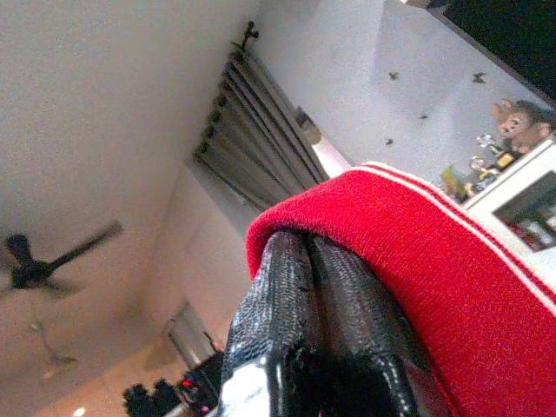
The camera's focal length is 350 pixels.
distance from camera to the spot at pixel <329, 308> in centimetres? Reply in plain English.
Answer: Its depth is about 6.4cm.
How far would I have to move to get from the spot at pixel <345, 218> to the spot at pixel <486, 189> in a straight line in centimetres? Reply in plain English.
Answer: Straight line: 122.0cm.
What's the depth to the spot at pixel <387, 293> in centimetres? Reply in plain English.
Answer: It's roughly 6.8cm from the lens.
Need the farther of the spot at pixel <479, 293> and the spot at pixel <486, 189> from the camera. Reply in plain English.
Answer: The farther one is the spot at pixel <486, 189>.
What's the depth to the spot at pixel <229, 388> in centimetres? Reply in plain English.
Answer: 5.6cm.
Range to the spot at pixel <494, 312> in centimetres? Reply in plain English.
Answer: About 6.7cm.
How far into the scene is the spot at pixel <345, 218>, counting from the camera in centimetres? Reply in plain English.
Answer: I'd say 8.2cm.
